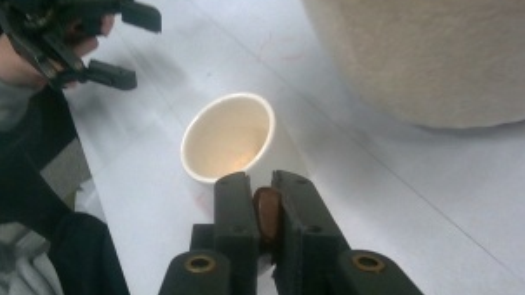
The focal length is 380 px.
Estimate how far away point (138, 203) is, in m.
0.334
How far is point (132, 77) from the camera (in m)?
0.322
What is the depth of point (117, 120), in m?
0.409
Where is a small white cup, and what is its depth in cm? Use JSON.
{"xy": [237, 141], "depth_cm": 26.3}
